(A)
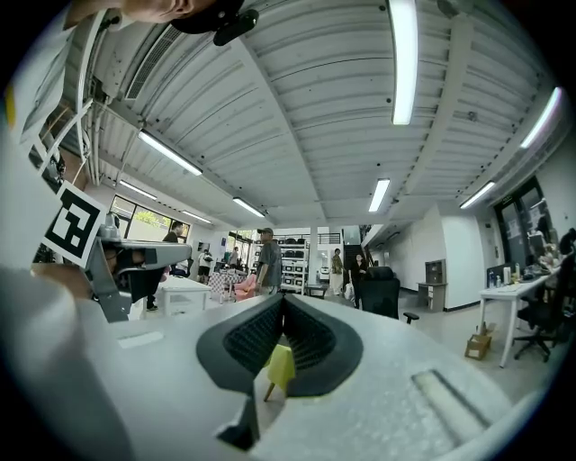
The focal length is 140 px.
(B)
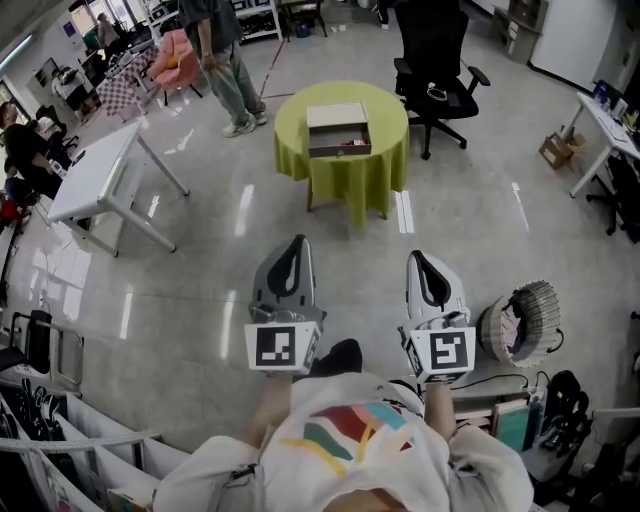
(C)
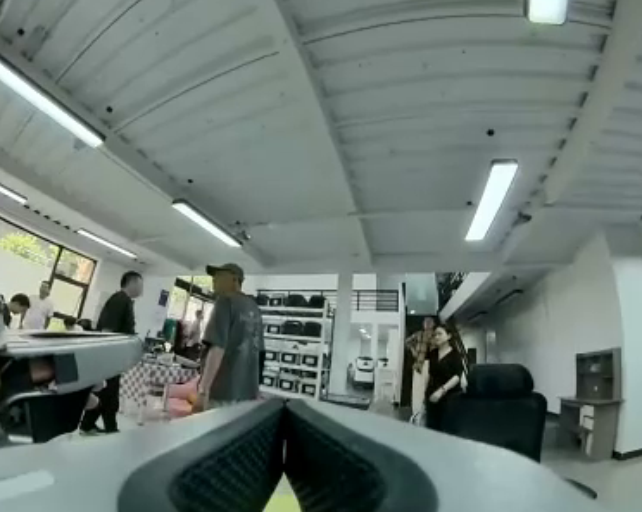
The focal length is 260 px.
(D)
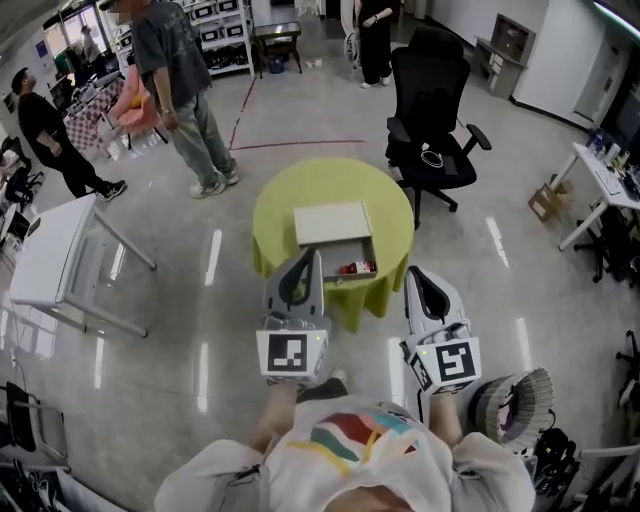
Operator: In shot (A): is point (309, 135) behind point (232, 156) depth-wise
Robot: No.
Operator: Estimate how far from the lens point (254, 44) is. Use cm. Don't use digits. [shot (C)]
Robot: One hundred thirty-six centimetres.
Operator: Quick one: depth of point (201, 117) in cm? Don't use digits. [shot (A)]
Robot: One hundred forty centimetres.
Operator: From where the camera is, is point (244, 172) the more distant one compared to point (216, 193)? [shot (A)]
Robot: No.
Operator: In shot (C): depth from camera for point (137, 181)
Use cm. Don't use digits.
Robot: Two hundred sixty-one centimetres.
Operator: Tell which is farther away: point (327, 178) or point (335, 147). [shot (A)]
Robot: Point (327, 178).
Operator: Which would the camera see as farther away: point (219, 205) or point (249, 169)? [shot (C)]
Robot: Point (219, 205).
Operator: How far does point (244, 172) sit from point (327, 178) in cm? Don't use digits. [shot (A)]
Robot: One hundred sixty-eight centimetres.
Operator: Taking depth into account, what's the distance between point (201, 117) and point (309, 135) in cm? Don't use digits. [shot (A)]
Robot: One hundred fifty-five centimetres.
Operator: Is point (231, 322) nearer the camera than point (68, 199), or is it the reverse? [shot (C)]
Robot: Point (231, 322).
